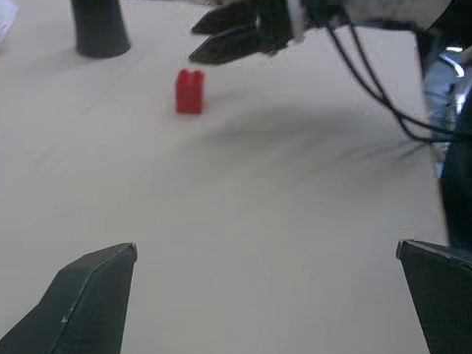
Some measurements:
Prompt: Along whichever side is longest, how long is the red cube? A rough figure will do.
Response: 5 centimetres

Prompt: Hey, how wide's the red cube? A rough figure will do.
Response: 3 centimetres

